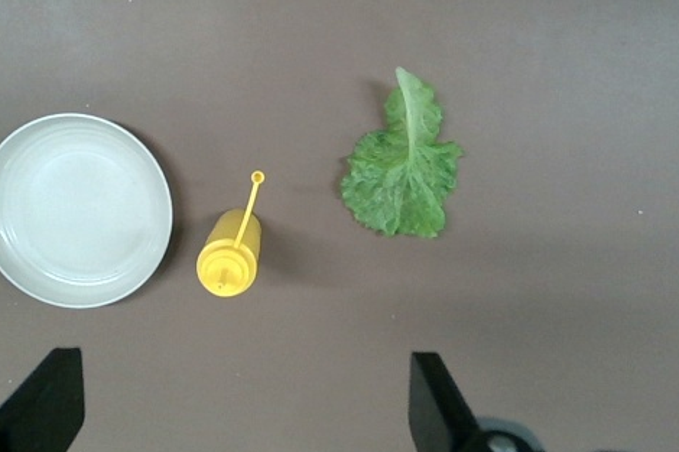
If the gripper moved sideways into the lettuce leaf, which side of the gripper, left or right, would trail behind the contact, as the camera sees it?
left
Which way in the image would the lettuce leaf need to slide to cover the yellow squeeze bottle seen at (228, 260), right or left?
left
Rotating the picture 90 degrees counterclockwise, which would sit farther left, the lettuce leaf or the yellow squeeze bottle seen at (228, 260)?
the lettuce leaf
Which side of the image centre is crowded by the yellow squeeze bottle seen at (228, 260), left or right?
left
